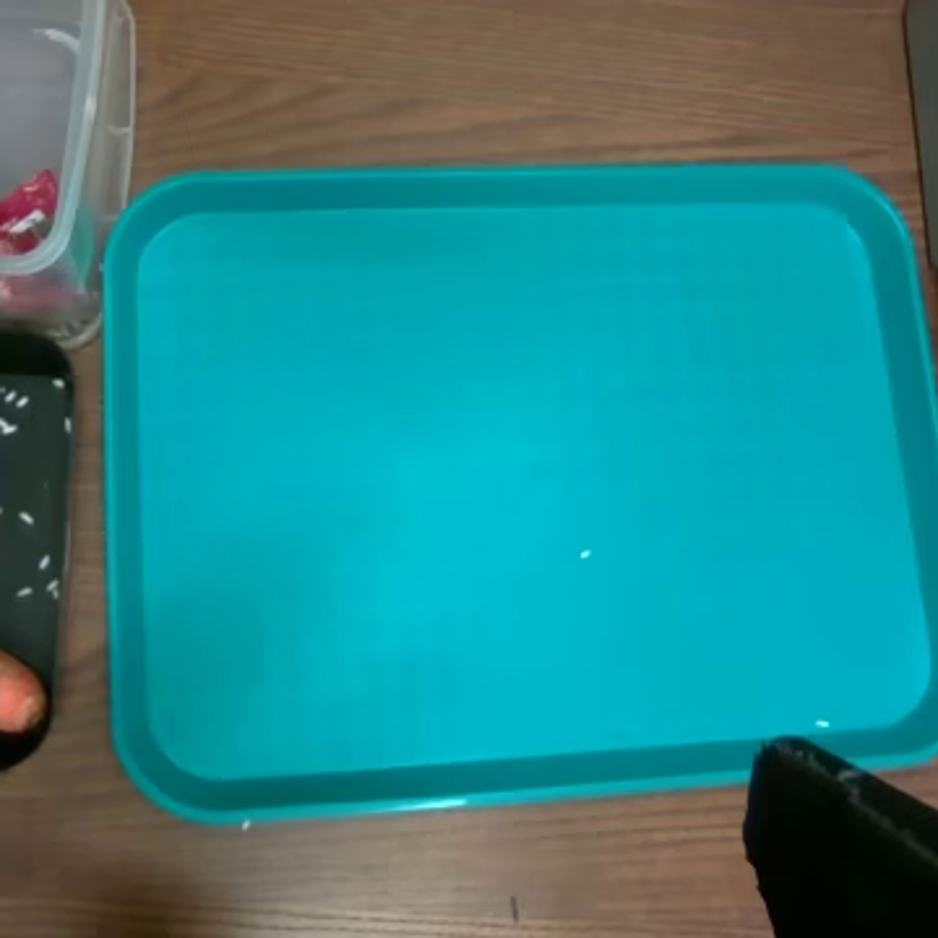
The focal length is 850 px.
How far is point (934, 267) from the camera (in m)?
0.45
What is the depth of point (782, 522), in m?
0.42
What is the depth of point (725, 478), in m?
0.42
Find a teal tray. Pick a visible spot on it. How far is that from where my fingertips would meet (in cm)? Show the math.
Where the fingertips would meet: at (341, 771), depth ≈ 9.5 cm
Teal tray: at (535, 530), depth ≈ 41.1 cm
Ahead = object depth - fingertip depth = 41.1 - 9.5 = 31.6 cm
Right of the fingertips ≈ 9.1 cm
Down from the fingertips ≈ -0.5 cm
Total distance = sqrt(ahead^2 + right^2 + down^2) = sqrt(31.6^2 + 9.1^2 + (-0.5)^2) = 32.9 cm
